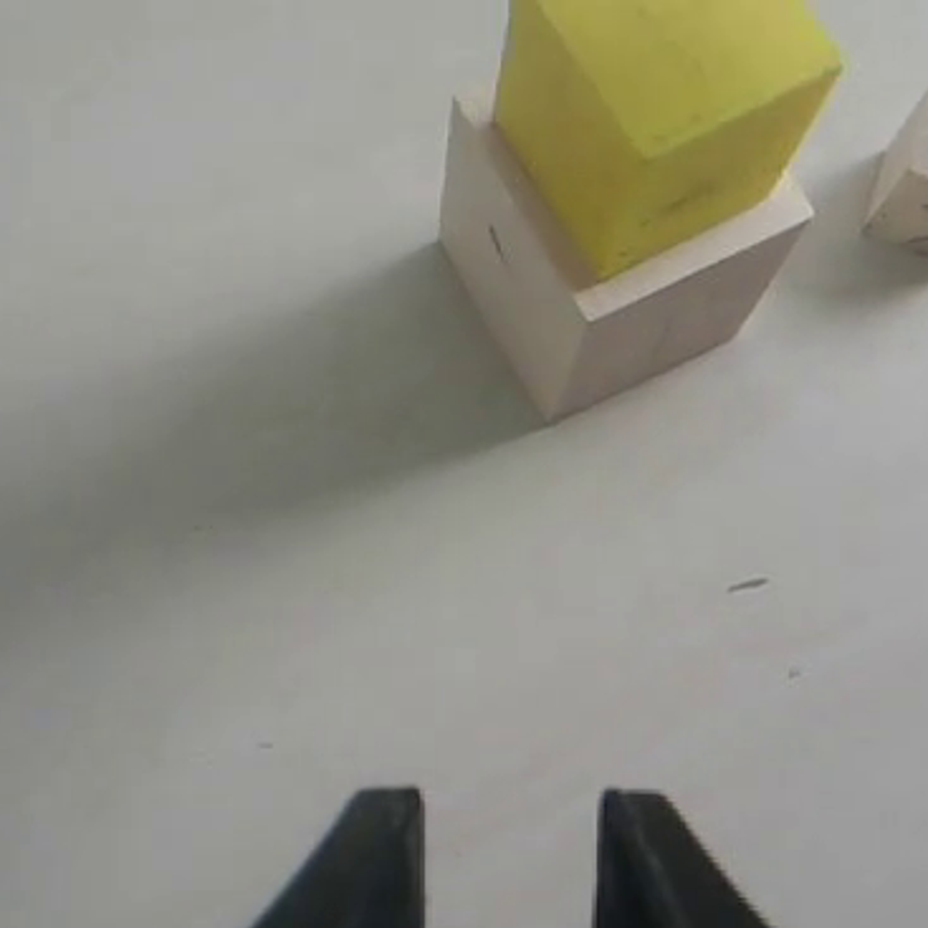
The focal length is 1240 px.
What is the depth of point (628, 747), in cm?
39.3
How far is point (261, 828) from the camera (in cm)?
37.4
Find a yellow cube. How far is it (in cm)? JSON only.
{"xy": [653, 115], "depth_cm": 29.7}
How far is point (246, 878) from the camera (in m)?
0.370
